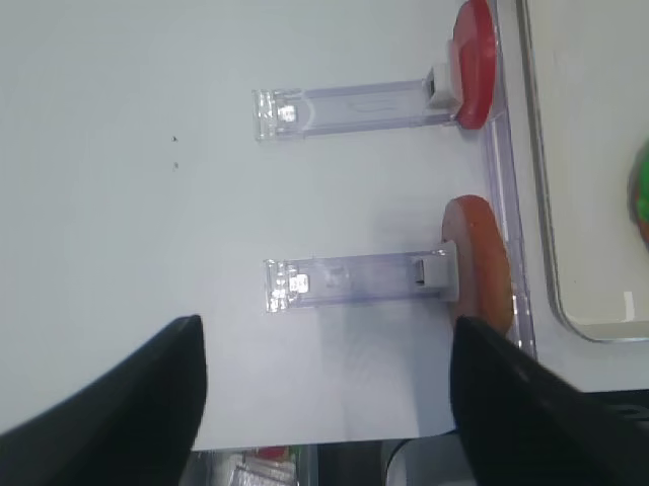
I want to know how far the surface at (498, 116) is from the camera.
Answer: 0.369 metres
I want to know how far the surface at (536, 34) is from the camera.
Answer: 0.375 metres
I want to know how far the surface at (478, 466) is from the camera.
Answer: 0.104 metres
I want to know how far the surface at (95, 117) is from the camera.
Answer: 0.380 metres
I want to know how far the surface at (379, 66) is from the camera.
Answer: 0.377 metres
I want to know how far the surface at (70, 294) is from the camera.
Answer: 0.366 metres
